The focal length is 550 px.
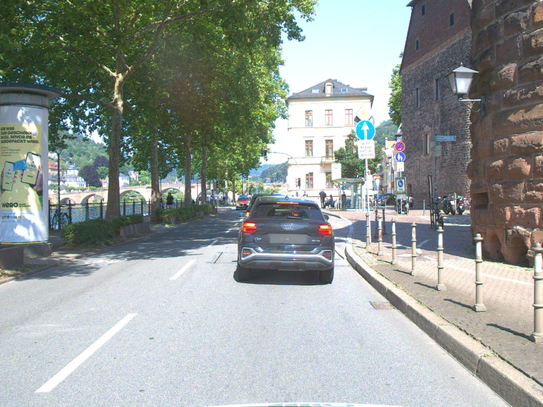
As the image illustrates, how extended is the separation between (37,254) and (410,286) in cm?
1024

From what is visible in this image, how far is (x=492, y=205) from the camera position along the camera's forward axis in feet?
36.2

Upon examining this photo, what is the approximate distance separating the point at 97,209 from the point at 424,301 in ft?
88.2

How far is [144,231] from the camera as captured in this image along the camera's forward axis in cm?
2471

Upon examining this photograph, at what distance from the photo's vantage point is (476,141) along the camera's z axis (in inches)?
472

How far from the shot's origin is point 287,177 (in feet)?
242

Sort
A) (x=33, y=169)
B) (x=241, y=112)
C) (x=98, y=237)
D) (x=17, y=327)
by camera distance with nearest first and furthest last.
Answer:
(x=17, y=327)
(x=33, y=169)
(x=98, y=237)
(x=241, y=112)

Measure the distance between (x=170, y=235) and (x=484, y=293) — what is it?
1719 centimetres

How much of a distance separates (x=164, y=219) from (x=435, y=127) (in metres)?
30.0

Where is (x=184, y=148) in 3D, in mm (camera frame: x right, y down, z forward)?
(-7306, -4362, 45918)

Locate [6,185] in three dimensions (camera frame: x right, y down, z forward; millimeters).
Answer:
(-6838, -458, 14296)

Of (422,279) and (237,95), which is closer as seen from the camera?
(422,279)

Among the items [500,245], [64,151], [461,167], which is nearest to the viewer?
[500,245]

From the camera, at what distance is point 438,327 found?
612cm

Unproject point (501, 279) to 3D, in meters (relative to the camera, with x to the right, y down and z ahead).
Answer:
(3.65, 1.16, 8.61)

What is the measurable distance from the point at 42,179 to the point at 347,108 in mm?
61384

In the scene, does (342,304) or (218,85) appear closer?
(342,304)

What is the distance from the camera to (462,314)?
21.4 ft

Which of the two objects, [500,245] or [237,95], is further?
[237,95]

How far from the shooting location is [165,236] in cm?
2234

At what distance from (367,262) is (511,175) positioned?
10.9 feet

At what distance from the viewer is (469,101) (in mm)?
11124

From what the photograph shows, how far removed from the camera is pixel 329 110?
2881 inches
